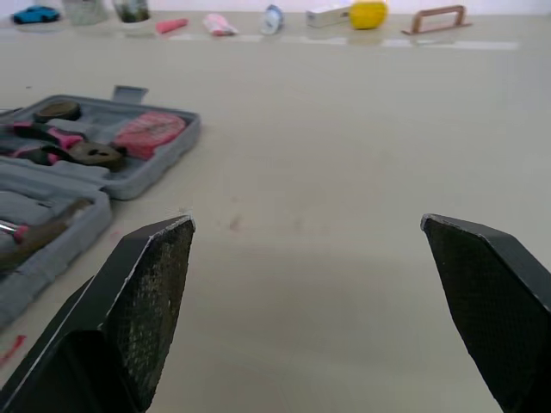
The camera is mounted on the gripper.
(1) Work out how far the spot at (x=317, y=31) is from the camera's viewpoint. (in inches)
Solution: ~24.8 in
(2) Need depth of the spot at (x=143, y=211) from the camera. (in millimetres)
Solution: ~257 mm
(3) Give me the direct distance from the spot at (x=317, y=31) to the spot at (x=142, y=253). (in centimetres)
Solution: ~66.4 cm
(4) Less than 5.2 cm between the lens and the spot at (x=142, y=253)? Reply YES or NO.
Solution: NO
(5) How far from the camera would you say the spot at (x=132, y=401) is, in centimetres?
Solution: ~6.2 cm
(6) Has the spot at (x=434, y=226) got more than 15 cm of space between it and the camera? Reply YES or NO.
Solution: NO
